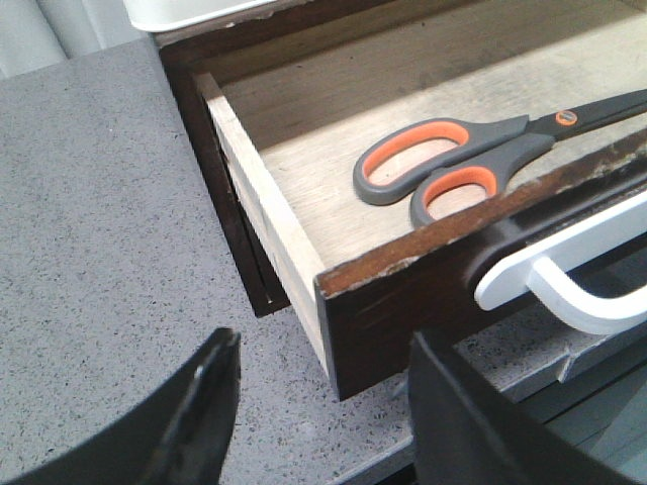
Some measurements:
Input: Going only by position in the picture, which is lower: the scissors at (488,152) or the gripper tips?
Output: The gripper tips are lower in the picture.
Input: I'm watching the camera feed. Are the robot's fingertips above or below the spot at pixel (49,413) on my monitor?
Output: In the picture, the robot's fingertips are above the spot at pixel (49,413).
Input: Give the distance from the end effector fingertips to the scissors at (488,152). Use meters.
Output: Distance from the claw tips to the scissors at (488,152) is estimated at 0.194 m.
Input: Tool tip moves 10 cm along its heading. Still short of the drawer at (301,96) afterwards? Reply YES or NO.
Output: YES
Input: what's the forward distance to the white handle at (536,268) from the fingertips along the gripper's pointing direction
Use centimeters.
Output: The gripper's remaining advance to be level with the white handle at (536,268) is 5.5 cm.
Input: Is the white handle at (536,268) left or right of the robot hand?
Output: The white handle at (536,268) lies to the gripper's right.
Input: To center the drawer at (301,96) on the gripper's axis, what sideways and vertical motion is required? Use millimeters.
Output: In the tool frame, pointing the fingers straight at the drawer at (301,96) calls for a shift of 11 mm left and 36 mm up.
